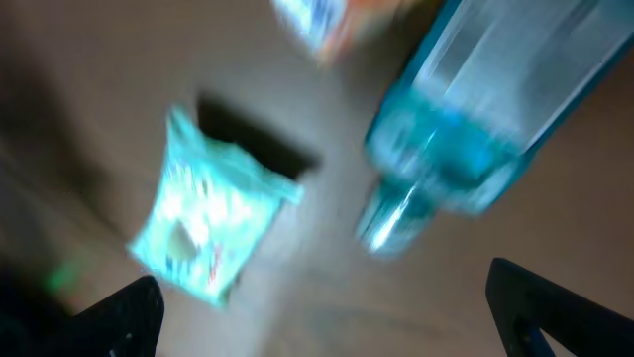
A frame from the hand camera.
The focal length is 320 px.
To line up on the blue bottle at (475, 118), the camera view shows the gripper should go up.
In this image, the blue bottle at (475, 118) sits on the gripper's right.
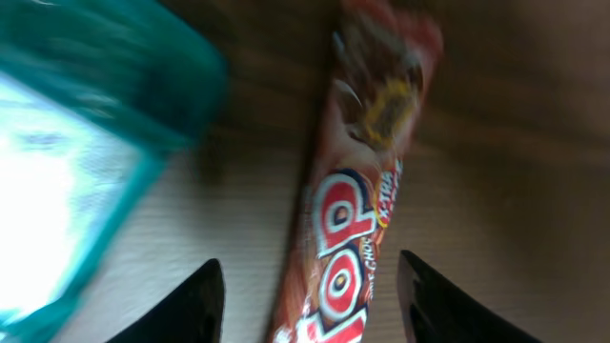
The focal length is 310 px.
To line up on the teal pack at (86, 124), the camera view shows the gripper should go up.
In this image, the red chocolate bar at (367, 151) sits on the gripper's right.
